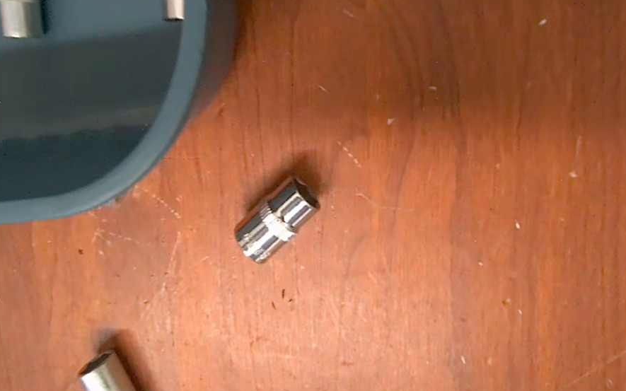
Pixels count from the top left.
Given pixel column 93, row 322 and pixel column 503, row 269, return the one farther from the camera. pixel column 93, row 322
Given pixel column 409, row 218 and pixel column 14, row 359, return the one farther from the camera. pixel column 14, row 359
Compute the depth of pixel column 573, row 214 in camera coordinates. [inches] 6.5 in
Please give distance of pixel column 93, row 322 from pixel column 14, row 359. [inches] 1.8 in
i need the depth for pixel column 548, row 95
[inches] 6.1 in
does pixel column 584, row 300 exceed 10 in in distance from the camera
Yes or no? no
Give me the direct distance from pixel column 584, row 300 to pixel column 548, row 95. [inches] 2.7 in
